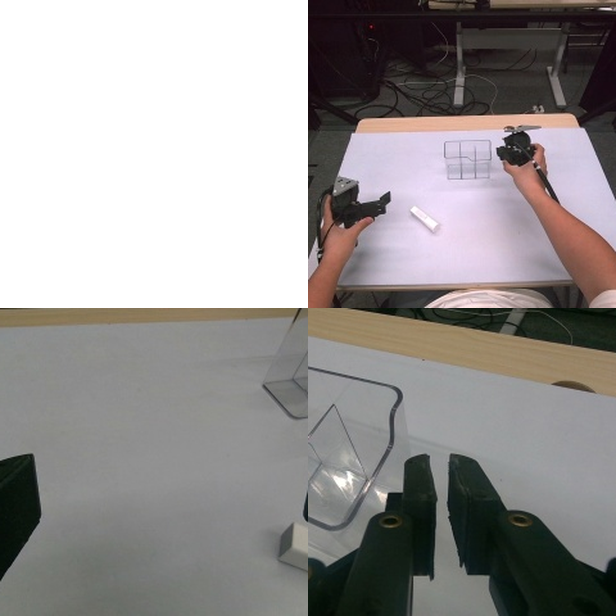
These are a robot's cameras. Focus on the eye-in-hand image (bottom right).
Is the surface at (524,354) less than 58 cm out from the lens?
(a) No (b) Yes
b
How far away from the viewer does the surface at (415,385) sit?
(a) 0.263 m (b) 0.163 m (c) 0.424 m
a
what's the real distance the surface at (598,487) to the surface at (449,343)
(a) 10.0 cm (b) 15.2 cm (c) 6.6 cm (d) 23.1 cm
d
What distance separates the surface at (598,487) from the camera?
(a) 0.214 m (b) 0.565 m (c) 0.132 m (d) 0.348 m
a
